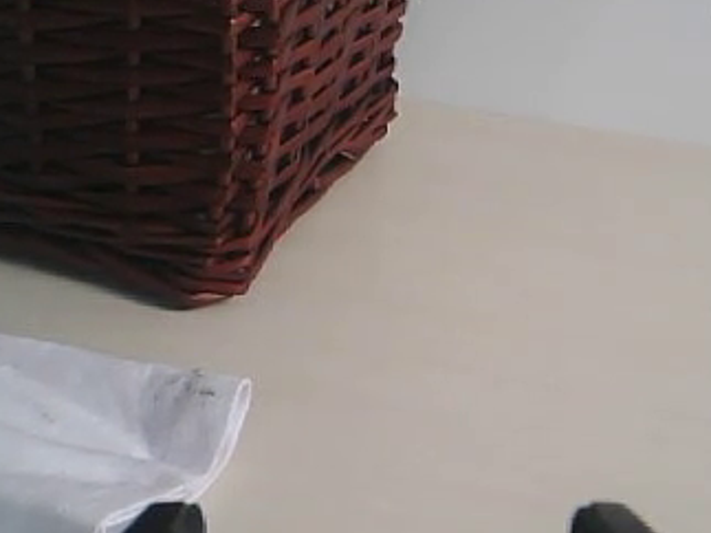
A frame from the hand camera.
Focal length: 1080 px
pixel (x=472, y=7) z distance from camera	63.8 centimeters
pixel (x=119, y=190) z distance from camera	45.4 centimeters
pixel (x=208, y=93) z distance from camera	41.7 centimeters
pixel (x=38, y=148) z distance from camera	45.2 centimeters
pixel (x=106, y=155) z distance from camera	44.5 centimeters
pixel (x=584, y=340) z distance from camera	47.3 centimeters
